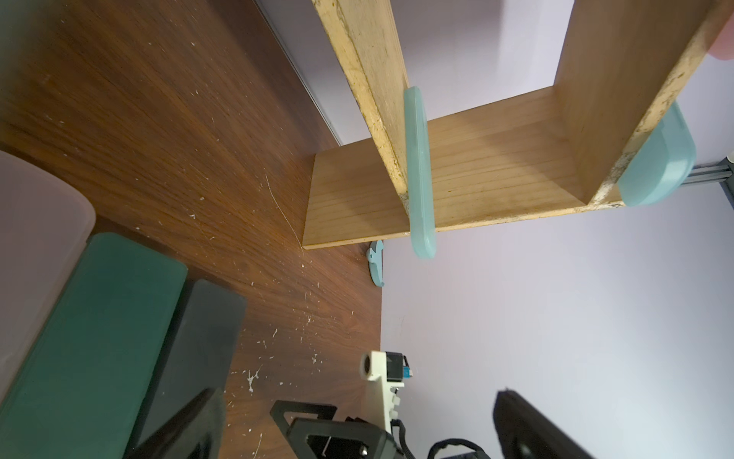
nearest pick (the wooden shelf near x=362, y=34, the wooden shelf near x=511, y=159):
wooden shelf near x=362, y=34
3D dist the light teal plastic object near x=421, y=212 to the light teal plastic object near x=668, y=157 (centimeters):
20.3
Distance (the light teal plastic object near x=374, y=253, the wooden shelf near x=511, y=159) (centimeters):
45.5
